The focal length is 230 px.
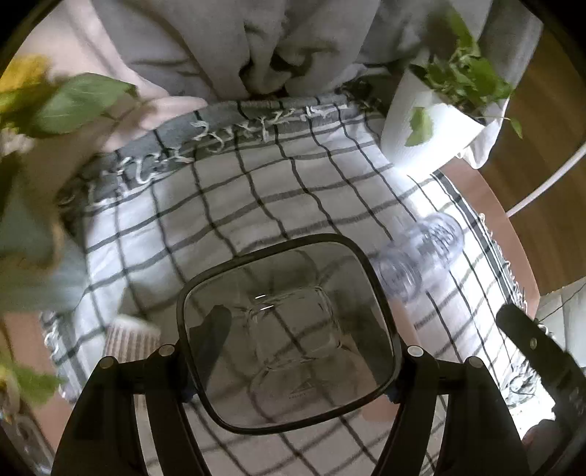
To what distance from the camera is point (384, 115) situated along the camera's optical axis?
32.6 cm

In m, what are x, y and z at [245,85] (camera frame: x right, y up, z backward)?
(-0.063, 0.229, -0.251)

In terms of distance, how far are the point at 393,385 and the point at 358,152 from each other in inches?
12.76

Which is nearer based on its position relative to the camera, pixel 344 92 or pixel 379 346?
pixel 379 346

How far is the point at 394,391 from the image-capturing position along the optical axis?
7.1 centimetres

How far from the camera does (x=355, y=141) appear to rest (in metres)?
0.324

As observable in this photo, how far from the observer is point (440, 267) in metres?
0.191

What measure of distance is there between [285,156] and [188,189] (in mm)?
134

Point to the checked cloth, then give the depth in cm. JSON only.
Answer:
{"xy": [227, 190], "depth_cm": 25.5}

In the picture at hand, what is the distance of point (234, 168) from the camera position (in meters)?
0.266

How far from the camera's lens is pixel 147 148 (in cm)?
23.0

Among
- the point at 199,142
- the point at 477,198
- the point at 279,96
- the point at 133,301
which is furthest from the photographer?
the point at 477,198

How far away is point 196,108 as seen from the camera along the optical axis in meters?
0.253

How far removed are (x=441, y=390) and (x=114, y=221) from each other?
33.6 cm

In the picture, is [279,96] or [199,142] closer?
[199,142]

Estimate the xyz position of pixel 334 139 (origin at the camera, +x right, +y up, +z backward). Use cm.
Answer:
(6.9, 17.0, -31.9)

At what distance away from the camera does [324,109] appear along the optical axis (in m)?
0.322

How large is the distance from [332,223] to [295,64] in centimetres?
23.5
